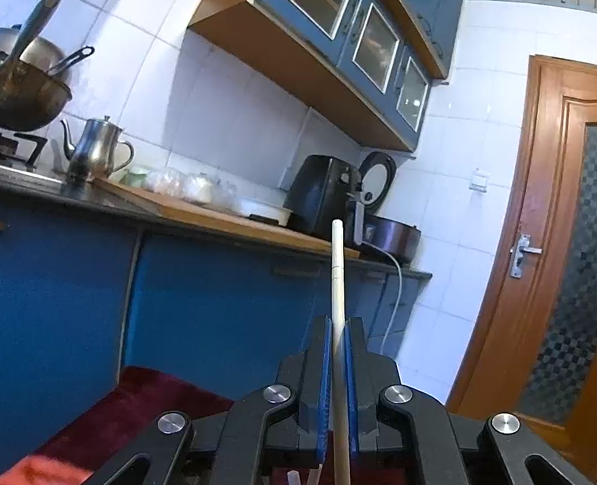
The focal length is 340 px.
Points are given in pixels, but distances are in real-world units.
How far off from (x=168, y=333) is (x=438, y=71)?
1.57 meters

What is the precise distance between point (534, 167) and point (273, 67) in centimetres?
111.4

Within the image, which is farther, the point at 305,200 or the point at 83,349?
the point at 305,200

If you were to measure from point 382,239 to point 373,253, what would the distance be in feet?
0.30

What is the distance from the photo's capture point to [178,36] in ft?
2.82

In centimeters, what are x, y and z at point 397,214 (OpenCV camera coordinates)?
(45.9, -13.2, 155.1)

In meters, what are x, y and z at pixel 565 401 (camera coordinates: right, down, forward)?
(1.049, 0.660, 0.954)

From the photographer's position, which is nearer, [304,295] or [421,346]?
[304,295]

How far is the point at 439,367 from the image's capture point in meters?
1.33

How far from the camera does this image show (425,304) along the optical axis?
141.2 cm

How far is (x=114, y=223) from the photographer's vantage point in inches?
16.75

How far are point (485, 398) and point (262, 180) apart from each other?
1.27 meters

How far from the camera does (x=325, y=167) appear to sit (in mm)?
1113

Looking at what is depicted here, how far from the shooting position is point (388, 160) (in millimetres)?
1466

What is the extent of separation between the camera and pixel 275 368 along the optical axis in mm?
777

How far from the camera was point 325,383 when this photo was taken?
0.08 m

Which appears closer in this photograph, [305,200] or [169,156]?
[169,156]
